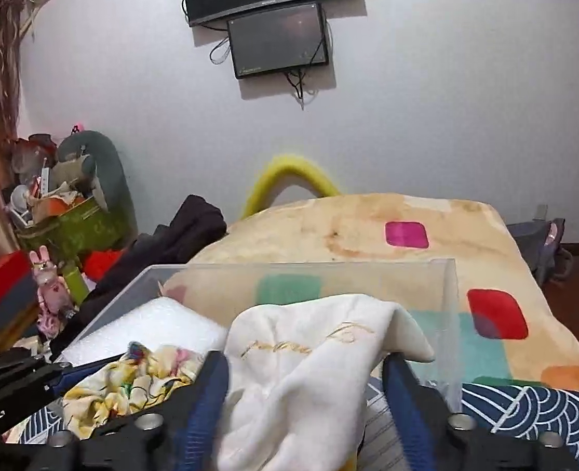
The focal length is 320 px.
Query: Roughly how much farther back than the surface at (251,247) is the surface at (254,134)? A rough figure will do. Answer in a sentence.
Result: The surface at (254,134) sits deeper in the scene than the surface at (251,247), by 836 millimeters.
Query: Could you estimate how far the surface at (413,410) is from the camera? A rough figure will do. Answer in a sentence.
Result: The camera sees the surface at (413,410) at a depth of 78 millimeters.
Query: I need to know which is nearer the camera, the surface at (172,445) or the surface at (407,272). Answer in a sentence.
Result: Comparing the surface at (172,445) and the surface at (407,272), the smaller distance from the camera belongs to the surface at (172,445).
